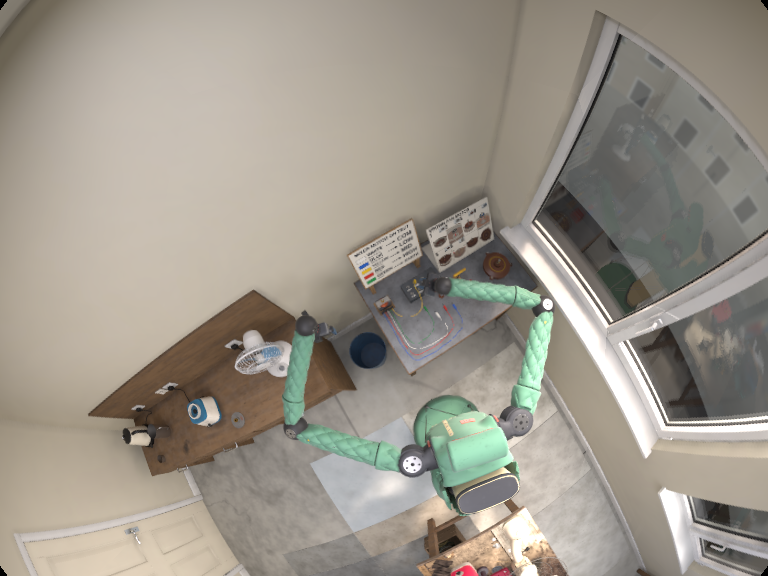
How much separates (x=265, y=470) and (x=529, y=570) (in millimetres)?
2179

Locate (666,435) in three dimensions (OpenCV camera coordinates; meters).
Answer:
(1.578, 0.824, 0.872)

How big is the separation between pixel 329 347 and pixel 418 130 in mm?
1716

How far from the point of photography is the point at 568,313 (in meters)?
1.328

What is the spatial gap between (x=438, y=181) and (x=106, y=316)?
1583 millimetres

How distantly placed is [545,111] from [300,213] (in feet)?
3.356

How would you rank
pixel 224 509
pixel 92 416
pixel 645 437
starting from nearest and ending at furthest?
pixel 645 437, pixel 92 416, pixel 224 509

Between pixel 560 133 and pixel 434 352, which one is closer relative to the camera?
pixel 560 133

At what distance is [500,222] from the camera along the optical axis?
1603 millimetres

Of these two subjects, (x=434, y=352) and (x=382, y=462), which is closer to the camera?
(x=382, y=462)

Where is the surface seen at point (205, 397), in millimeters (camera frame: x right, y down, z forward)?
(-1086, 666, 1415)

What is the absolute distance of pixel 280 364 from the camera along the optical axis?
4.892 feet

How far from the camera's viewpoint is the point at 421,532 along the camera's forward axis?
1.717 meters

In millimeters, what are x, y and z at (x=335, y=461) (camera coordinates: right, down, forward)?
(-396, 1418, 2018)

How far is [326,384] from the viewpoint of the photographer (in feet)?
4.808

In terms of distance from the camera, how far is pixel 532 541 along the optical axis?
105.6cm

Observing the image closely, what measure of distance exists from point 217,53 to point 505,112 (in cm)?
112.7

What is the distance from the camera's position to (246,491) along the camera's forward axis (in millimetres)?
1955

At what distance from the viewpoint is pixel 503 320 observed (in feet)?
7.461

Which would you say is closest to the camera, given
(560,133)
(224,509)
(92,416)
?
(560,133)

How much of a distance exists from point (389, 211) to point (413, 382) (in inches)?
56.80

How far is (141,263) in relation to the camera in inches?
28.00

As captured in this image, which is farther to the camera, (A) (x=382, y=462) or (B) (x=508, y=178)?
(B) (x=508, y=178)
